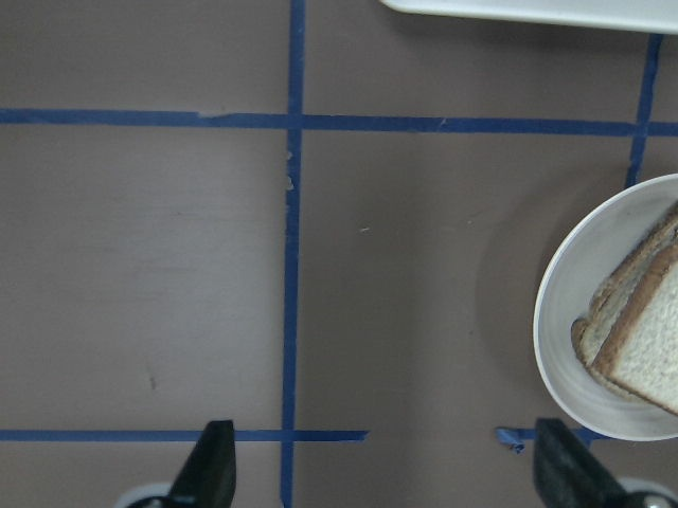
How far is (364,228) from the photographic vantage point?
34.6 cm

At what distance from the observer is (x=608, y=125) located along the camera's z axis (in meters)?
0.334

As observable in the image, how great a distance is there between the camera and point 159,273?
13.70 inches

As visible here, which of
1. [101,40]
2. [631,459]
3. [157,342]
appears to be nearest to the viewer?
[101,40]

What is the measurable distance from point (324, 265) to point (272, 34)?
6.16 inches

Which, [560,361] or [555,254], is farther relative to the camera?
[560,361]

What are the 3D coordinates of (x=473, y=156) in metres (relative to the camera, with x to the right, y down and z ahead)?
(0.089, -0.067, 0.336)

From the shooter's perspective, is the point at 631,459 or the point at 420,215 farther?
the point at 631,459

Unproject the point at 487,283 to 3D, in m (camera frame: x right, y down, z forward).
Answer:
(0.106, 0.022, 0.360)

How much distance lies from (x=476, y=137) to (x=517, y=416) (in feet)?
0.727

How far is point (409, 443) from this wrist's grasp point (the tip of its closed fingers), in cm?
25.3

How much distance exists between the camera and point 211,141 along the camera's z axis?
0.327 m

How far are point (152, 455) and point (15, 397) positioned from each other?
4.35 inches

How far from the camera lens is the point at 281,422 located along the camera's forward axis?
1.254 feet

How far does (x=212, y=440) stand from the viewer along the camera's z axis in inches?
5.20

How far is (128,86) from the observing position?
0.316 metres

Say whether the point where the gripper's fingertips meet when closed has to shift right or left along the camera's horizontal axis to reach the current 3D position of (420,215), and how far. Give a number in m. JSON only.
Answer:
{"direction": "right", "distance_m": 0.042}

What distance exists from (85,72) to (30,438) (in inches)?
10.95

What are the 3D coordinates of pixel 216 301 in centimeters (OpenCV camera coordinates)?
(-9.2, 3.5, 35.5)

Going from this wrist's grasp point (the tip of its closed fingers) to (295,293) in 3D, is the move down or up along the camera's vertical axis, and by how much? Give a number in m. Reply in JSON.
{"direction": "up", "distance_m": 0.029}

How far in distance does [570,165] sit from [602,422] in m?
0.194

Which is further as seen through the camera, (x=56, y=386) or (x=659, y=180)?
(x=56, y=386)

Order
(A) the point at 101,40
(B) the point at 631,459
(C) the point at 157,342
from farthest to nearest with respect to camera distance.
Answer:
(B) the point at 631,459 > (C) the point at 157,342 > (A) the point at 101,40

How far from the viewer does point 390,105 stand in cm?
32.6

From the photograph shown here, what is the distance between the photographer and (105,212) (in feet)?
1.101

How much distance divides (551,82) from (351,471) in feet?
1.073

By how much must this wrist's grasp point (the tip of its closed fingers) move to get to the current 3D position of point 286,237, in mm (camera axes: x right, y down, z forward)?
(-52, -69, 185)
